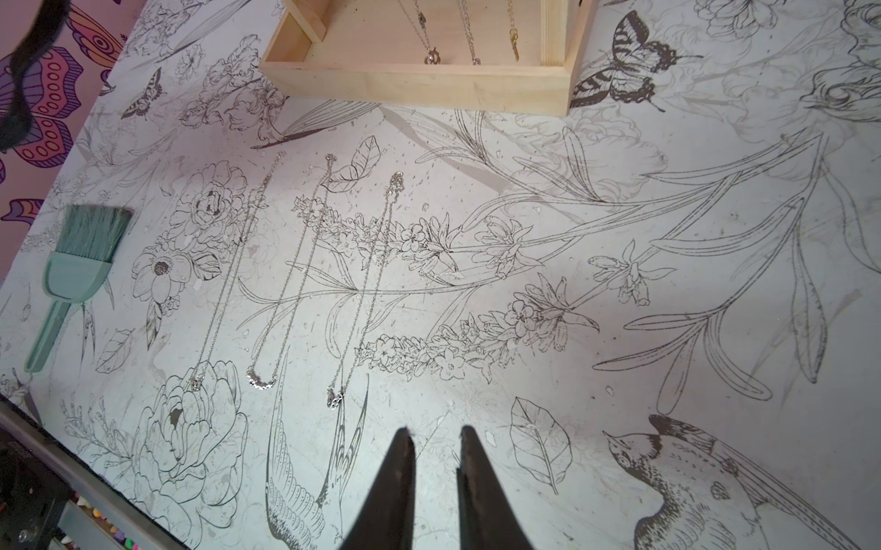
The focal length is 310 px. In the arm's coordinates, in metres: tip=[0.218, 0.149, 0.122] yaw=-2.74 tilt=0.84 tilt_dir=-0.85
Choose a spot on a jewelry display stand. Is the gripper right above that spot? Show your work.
Jewelry display stand: pixel (347, 50)
Where the gripper would land: (493, 413)
Offset right in the picture ≈ -0.134 m
Offset up in the picture ≈ 0.332 m
Picture right, in the arm's axes = (cos(yaw), sin(yaw)) = (cos(-2.74), sin(-2.74)) = (-0.920, -0.391)
Picture up, in the arm's axes = (-sin(yaw), cos(yaw)) = (0.391, -0.920)
Move = offset right * picture right + offset up * picture up = -0.134 * (-0.920, -0.391) + 0.332 * (0.391, -0.920) = (0.253, -0.253) m
Target = tip + move = (0.218, 0.149) + (0.253, -0.253) = (0.471, -0.104) m
Distance to move = sqrt(0.253^2 + (-0.253)^2) = 0.358 m
Lined up (within 0.02 m)? 0.358 >= 0.02, so no
